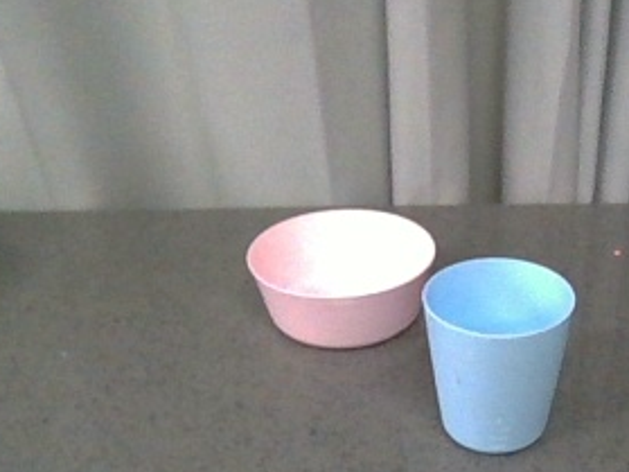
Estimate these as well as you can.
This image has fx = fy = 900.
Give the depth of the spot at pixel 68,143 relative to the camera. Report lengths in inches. 30.6 in
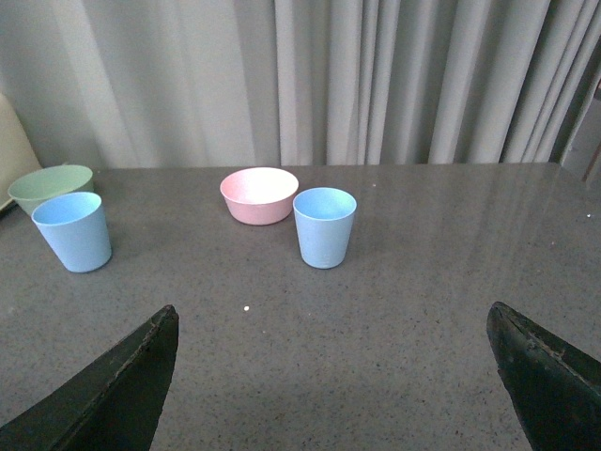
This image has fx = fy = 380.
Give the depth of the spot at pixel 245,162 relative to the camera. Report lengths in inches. 29.4 in
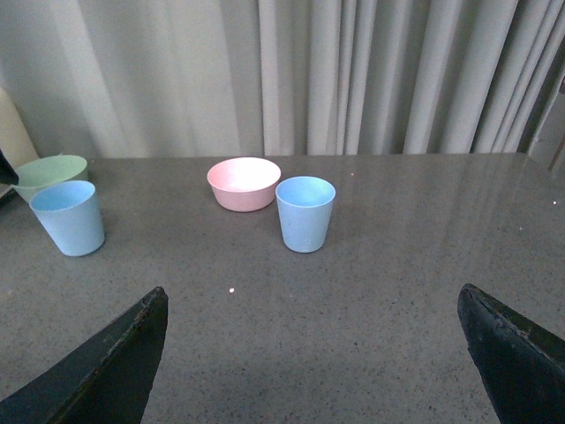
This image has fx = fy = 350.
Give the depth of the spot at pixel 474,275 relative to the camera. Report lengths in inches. 17.3 in
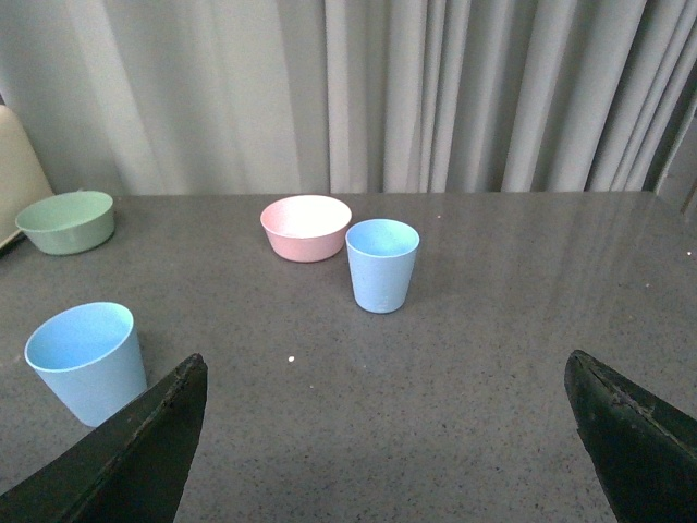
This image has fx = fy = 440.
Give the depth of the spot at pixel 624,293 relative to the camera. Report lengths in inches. 20.0 in
